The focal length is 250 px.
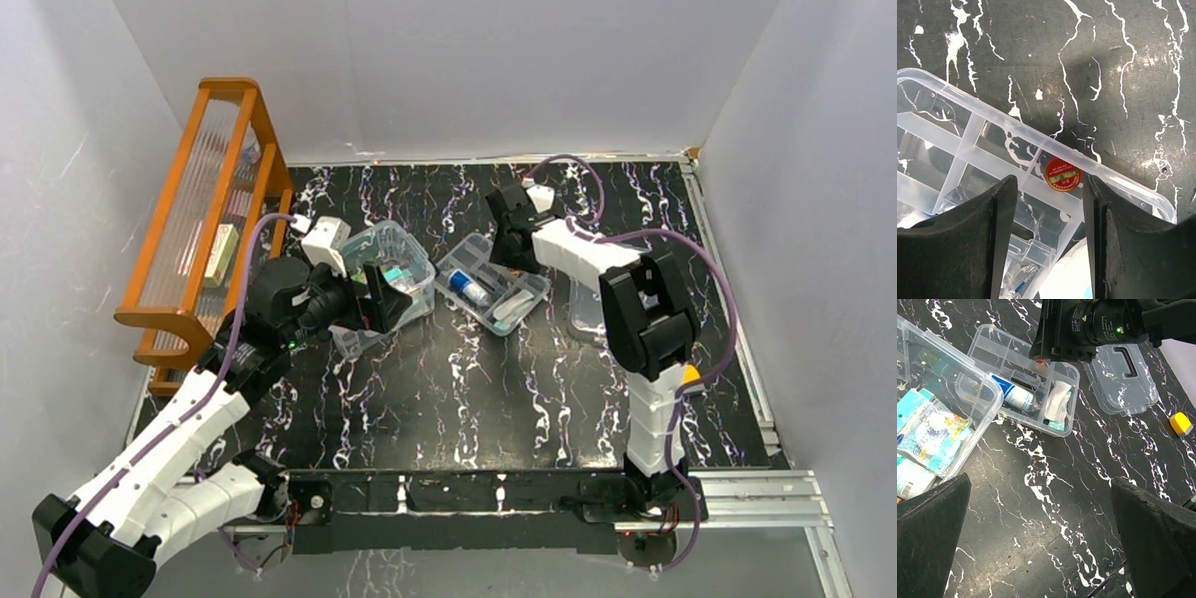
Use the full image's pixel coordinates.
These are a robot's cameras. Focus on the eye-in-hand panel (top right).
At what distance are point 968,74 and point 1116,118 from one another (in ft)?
0.34

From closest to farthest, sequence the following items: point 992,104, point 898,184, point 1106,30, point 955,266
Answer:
1. point 955,266
2. point 1106,30
3. point 992,104
4. point 898,184

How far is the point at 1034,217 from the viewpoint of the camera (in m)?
0.19

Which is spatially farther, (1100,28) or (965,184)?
(965,184)

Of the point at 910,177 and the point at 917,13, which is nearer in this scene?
the point at 917,13

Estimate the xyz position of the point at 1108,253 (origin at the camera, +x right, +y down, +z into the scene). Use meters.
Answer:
(0.021, 0.035, 0.080)

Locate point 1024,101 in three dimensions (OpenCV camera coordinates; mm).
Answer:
(-15, -33, 170)

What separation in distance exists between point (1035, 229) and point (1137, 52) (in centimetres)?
14.7

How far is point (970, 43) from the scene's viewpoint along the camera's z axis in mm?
165

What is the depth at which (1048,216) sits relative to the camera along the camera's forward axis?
0.620ft

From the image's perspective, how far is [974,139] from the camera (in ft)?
0.60

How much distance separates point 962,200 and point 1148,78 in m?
0.16

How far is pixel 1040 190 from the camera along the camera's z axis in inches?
7.26

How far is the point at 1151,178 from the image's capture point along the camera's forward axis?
0.17 metres

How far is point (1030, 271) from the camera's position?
20.3 cm

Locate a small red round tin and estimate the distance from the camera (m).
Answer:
(1062, 174), 0.168 m

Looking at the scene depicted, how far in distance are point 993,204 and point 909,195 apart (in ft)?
0.42

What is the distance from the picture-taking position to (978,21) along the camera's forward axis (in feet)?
0.53
